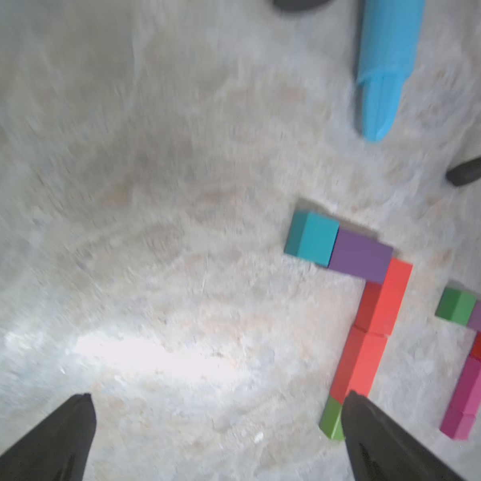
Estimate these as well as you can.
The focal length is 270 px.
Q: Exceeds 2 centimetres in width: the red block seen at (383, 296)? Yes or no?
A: Yes
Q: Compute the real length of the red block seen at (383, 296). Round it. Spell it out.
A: Six centimetres
